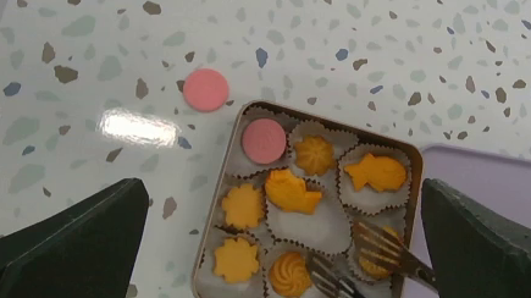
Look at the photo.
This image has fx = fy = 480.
The lateral correction needed for the pink disc near 265,139 is to the left.
The forward distance from the fingertips along the tool axis to the brown box near 215,221 is 13.8 cm.
The brown box near 215,221 is positioned to the gripper's left.
Ignoring sideways offset, the pink disc near 265,139 is ahead of the fingertips along the approach axis by 20.4 cm.
